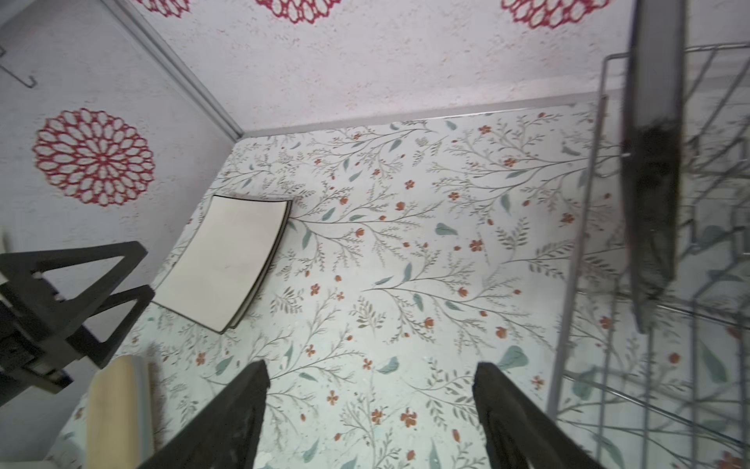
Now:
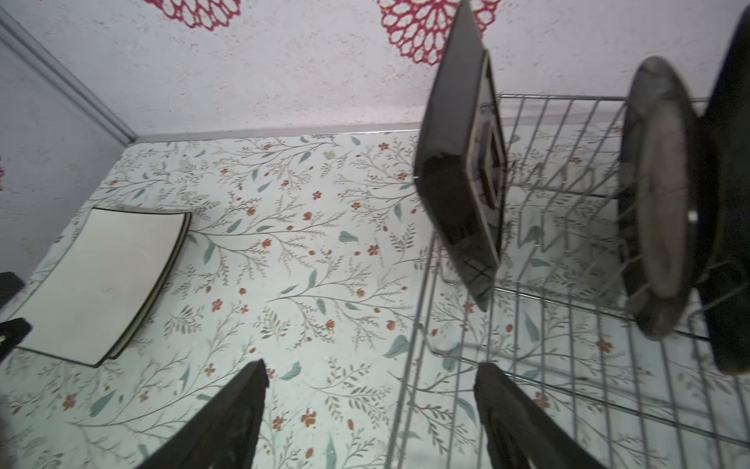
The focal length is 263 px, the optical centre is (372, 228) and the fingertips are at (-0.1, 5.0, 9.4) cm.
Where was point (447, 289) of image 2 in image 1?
[575, 298]
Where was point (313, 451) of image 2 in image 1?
[415, 454]
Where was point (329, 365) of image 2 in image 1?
[430, 366]
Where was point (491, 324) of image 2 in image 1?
[649, 349]
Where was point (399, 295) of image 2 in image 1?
[510, 299]
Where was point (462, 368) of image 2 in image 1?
[606, 398]
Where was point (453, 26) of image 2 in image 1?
out of view
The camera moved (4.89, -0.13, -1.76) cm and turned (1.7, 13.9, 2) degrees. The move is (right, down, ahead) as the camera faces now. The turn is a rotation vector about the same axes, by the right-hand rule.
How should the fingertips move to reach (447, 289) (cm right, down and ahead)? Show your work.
Match in image 1: (575, 298)
Lens distortion: small
Corrected for the turn = (575, 298) rotated by (-1.7, -13.9, -2) degrees = (491, 291)
Disparity in x = 491 - 447 = 44 px
Pixels from centre = 491 - 372 = 119 px
Depth = (focal length * move right - pixels from centre * move ahead) / disparity = (263 * 4.89 - 119 * (-1.76)) / 44 = (1286.07 - (-209.44)) / 44 = 1495.51 / 44 = 34.0 cm
Right of the camera ≈ 9.7 cm
Down from the camera ≈ 7.3 cm
From the fingertips = (right, down, depth) - fingertips = (9.7, 7.3, 34.0) - (-0.1, 5.0, 9.4) = (9.8, 2.3, 24.6) cm
Between the fingers? no
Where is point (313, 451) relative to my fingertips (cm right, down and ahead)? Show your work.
Match in image 1: (415, 454)
Lens distortion: small
Corrected for the turn = (415, 454) rotated by (-1.7, -13.9, -2) degrees = (359, 464)
Disparity in x = 359 - 313 = 46 px
Pixels from centre = 359 - 372 = -13 px
Depth = (focal length * move right - pixels from centre * move ahead) / disparity = (263 * 4.89 - (-13) * (-1.76)) / 46 = (1286.07 - 22.88) / 46 = 1263.19 / 46 = 27.5 cm
Right of the camera ≈ -6.2 cm
Down from the camera ≈ 21.9 cm
From the fingertips = (right, down, depth) - fingertips = (-6.2, 21.9, 27.5) - (-0.1, 5.0, 9.4) = (-6.1, 16.9, 18.1) cm
Between the fingers? no
